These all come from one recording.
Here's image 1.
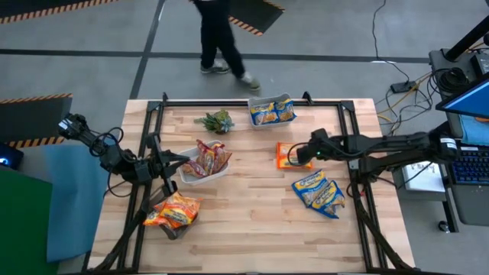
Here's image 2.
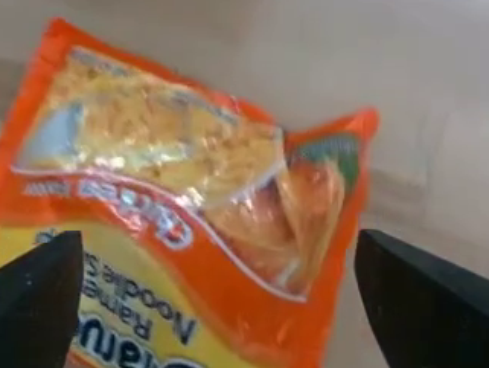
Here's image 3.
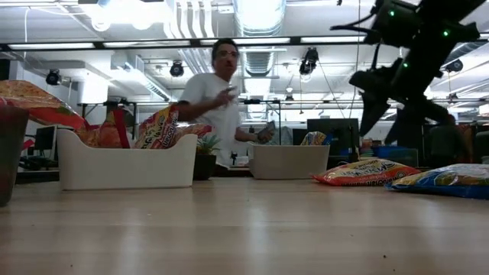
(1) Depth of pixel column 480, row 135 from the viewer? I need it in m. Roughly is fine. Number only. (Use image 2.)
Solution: 0.19
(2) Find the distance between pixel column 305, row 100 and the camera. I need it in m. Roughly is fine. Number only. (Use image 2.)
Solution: 0.20
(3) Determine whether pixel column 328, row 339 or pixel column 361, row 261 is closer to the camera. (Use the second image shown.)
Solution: pixel column 361, row 261
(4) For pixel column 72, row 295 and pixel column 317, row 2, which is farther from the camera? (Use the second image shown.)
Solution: pixel column 317, row 2
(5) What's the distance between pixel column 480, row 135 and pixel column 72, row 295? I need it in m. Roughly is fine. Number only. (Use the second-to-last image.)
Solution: 0.16
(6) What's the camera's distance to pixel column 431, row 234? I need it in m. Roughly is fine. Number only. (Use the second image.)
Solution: 0.18
